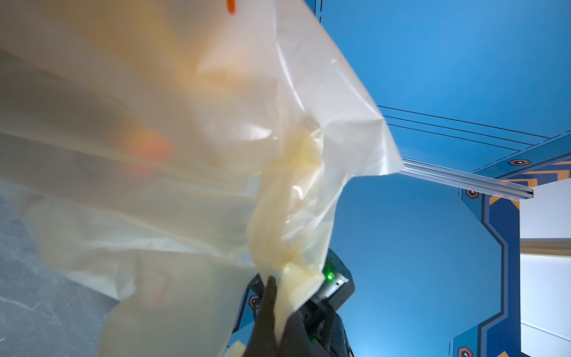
i need the depth for point (395,53)
I need it in centimetres. Digits only.
Answer: 41.3
Tell me how far into the scene point (493,131) sits, measured from the camera. I need it in centimetres. Digits only.
Answer: 52.4
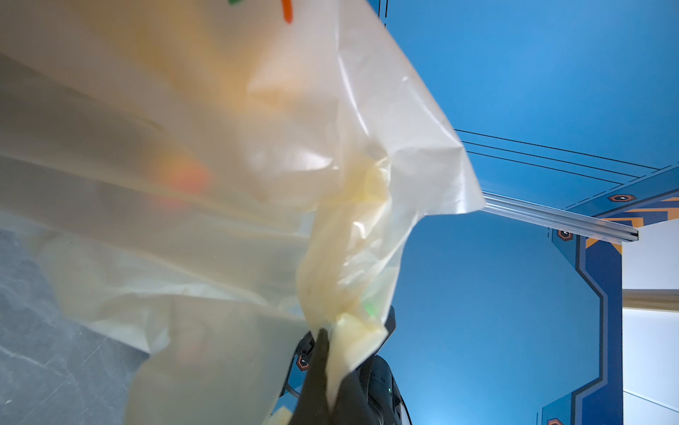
i need the depth for point (569,283)
I need it in centimetres. Digits only.
Answer: 70.1
Tell me how far into the scene point (594,368) sits, measured from the camera. I need it in centimetres. Digits only.
Answer: 63.7
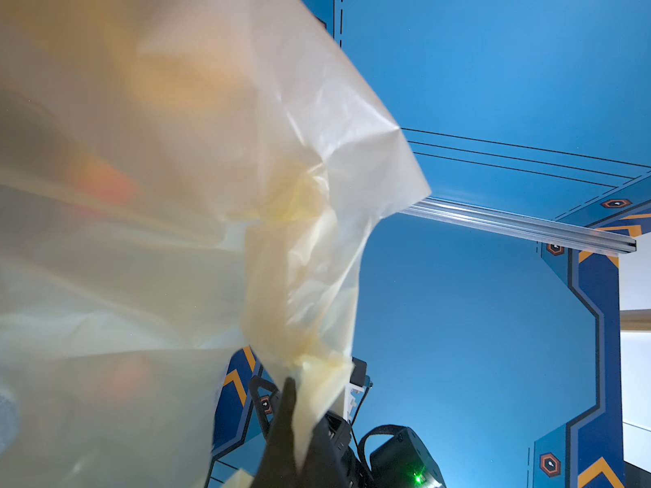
i need the depth for point (605,262)
I need it in centimetres. Digits only.
Answer: 80.9
Tell me how far into the scene point (446,150) sits, measured from the camera. I need it in centimetres. Digits only.
Answer: 62.6
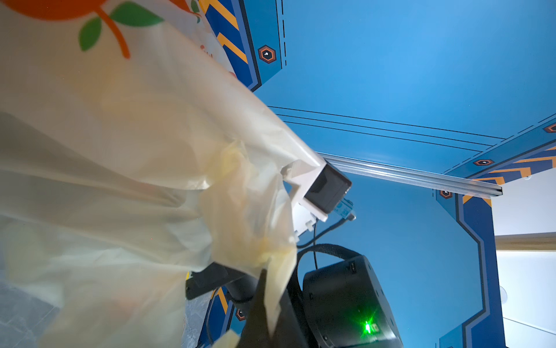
i need the depth for point (355,41)
I need it in centimetres. Digits only.
Answer: 38.7
Tell me how far into the scene point (419,328) sits, measured from the camera. I need it in centimetres. Digits only.
Answer: 63.4
